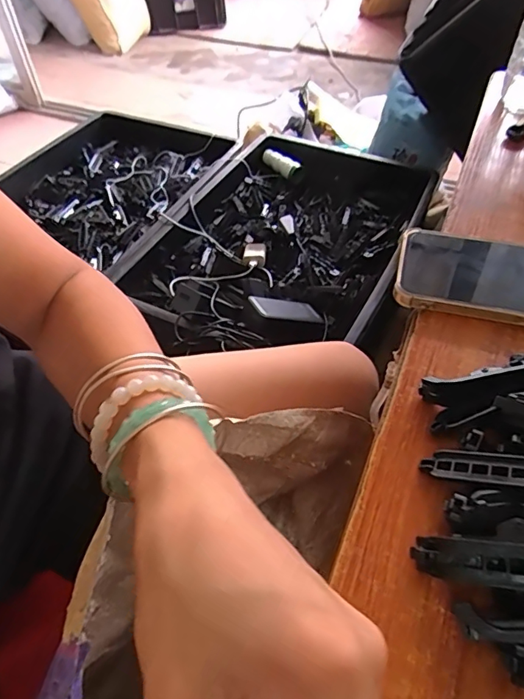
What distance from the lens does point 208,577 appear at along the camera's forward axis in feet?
0.46

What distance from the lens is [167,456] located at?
0.600ft

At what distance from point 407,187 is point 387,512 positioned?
87.0 cm

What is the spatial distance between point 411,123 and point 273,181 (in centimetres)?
31.8

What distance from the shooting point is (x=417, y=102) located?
1.00 metres

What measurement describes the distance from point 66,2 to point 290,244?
214.8cm

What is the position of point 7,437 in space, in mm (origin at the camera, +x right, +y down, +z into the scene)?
(-180, 61, 345)

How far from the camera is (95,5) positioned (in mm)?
2163

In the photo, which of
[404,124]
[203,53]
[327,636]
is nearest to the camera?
[327,636]

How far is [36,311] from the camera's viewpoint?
27.9cm

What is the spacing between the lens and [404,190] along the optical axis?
3.251ft

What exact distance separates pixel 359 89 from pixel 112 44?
1208mm

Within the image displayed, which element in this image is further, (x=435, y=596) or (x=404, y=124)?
(x=404, y=124)

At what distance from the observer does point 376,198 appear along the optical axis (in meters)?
1.02

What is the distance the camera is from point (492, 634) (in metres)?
0.21

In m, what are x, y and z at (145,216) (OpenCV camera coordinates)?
(-0.236, -0.274, 0.980)

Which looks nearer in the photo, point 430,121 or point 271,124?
point 430,121

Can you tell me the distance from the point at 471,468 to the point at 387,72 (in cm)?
220.9

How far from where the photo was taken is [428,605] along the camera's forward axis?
233 millimetres

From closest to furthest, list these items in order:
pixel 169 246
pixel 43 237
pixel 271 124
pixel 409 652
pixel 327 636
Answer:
1. pixel 327 636
2. pixel 409 652
3. pixel 43 237
4. pixel 169 246
5. pixel 271 124

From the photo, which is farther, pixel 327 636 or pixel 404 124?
pixel 404 124

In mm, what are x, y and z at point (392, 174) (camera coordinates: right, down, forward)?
(270, -366, 996)
